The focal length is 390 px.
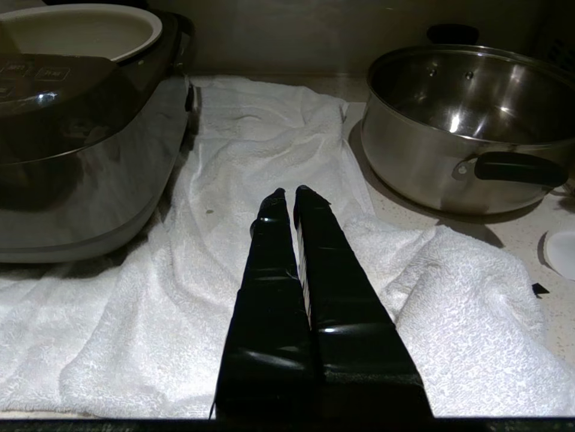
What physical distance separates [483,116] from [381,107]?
0.667 feet

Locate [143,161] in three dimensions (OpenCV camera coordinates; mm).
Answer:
(-129, -49, 332)

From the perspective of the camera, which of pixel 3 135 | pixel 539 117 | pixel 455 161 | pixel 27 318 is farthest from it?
pixel 539 117

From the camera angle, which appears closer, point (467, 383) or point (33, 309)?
point (467, 383)

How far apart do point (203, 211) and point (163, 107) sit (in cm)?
12.1

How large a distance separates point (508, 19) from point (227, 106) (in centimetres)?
45.1

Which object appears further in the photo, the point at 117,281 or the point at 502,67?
the point at 502,67

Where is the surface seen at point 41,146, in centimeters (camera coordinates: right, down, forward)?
(-17.3, -4.9, 25.7)

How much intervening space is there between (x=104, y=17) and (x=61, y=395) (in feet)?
1.452

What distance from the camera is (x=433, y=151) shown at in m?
0.413

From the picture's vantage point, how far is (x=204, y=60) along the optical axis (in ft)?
2.124

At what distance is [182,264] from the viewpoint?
37.6 centimetres

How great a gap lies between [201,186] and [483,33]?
19.91 inches

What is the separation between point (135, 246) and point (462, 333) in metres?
0.304

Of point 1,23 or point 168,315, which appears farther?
point 1,23

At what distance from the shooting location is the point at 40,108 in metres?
0.246

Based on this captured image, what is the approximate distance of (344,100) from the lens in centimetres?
62.0

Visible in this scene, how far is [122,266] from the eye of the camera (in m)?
0.369

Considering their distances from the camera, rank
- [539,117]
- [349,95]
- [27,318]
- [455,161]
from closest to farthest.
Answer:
[27,318] → [455,161] → [539,117] → [349,95]

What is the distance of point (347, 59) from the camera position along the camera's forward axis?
0.647 metres

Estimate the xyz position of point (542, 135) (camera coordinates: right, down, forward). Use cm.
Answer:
(31.6, -10.1, 49.5)

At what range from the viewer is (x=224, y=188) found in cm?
45.7

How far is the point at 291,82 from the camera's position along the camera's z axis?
0.654 meters
